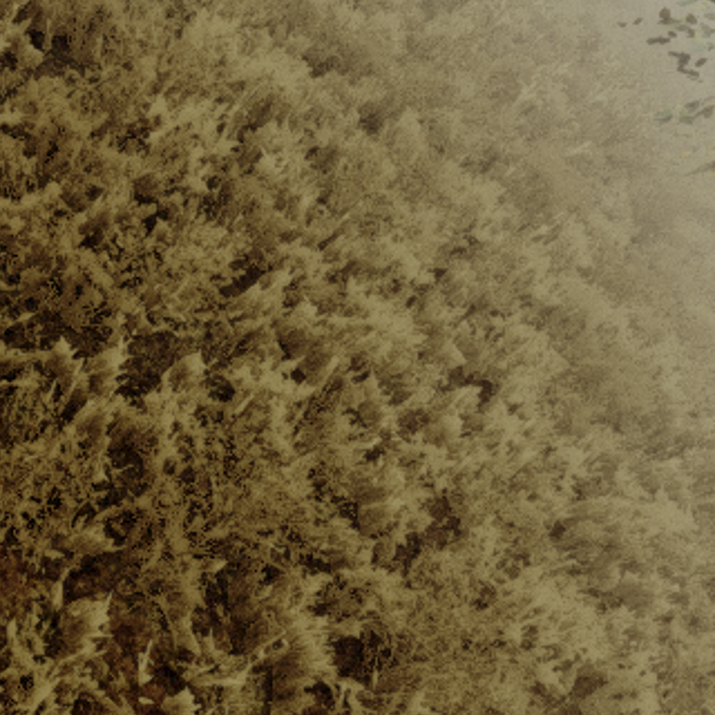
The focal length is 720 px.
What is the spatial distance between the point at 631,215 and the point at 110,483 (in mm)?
7404

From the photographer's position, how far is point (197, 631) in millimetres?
3336

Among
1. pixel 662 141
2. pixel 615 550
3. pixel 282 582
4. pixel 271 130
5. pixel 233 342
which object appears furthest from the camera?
pixel 662 141

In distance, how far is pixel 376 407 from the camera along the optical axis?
4555 millimetres

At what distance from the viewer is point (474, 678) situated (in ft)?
12.5

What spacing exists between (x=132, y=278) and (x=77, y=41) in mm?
1629

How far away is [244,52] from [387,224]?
1651 mm

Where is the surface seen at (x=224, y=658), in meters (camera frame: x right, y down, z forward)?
(-0.60, 1.26, 3.26)

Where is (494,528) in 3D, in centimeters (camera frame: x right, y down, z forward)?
(72, 91, 434)

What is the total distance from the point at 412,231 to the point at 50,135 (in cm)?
270

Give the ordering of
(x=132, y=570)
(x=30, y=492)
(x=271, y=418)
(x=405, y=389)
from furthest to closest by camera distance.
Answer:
(x=405, y=389) → (x=271, y=418) → (x=132, y=570) → (x=30, y=492)

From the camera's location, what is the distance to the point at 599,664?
15.5 ft

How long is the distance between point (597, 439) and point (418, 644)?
250 cm

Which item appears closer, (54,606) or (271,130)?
(54,606)

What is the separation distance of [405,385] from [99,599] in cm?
258

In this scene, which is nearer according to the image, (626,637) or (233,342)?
(233,342)

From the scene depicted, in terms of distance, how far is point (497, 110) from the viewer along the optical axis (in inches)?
312

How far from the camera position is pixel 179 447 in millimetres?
3634

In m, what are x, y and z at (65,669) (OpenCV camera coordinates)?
(-1.10, 1.13, 2.74)

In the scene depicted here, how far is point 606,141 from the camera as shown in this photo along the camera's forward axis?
8.89m

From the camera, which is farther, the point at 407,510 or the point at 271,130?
the point at 271,130

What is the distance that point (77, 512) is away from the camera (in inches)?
124

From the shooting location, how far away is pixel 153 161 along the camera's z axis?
393cm
